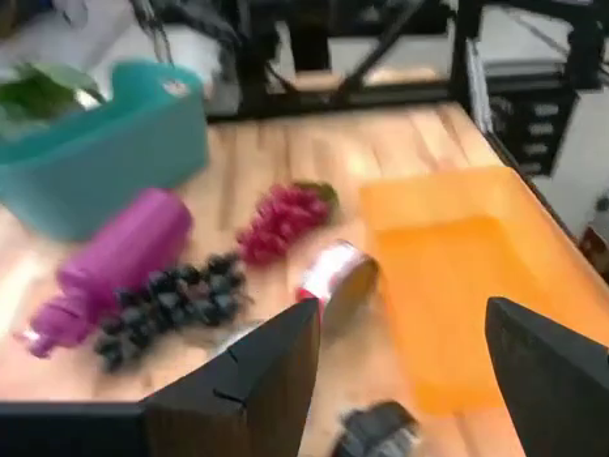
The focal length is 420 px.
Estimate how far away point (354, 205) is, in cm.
55.5
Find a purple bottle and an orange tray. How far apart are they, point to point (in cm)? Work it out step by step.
Purple bottle: pixel (137, 243), depth ≈ 42.5 cm
Orange tray: pixel (469, 243), depth ≈ 49.3 cm
Difference in the image plane ≈ 35.1 cm
Depth difference = 49.3 − 42.5 = 6.8 cm
Distance = √(difference in the image plane² + depth difference²) = √(35.1² + 6.8²) = 35.8 cm
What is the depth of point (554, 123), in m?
0.857
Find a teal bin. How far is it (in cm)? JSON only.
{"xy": [65, 175], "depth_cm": 45.4}
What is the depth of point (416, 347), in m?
0.394
